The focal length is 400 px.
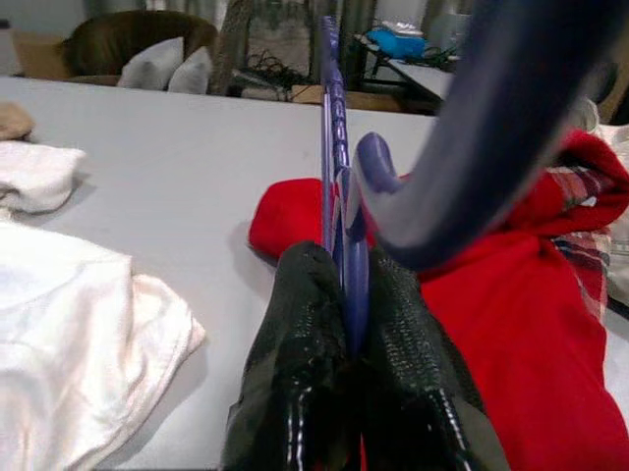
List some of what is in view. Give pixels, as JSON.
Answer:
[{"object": "hanger", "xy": [339, 197]}]

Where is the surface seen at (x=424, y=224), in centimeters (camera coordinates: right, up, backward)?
(1.8, 0.1, -6.7)

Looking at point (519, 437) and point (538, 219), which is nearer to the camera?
point (519, 437)

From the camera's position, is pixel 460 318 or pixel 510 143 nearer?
pixel 510 143

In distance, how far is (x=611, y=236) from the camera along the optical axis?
0.326 metres

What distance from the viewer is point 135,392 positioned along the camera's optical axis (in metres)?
0.204

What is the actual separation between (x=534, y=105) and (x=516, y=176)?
1.1 cm

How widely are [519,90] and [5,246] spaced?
298mm

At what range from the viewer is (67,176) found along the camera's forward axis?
367 millimetres

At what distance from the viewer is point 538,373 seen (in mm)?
220

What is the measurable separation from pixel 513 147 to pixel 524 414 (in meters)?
0.188

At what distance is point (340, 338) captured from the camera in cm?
6.4

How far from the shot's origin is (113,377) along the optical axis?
19.7 cm

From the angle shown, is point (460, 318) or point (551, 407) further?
point (460, 318)

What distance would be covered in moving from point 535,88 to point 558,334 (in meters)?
0.232

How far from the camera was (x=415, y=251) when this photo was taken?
0.219ft

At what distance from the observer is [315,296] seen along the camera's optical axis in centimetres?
6.8

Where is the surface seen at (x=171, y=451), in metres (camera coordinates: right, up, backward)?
(-0.069, -0.106, -0.192)
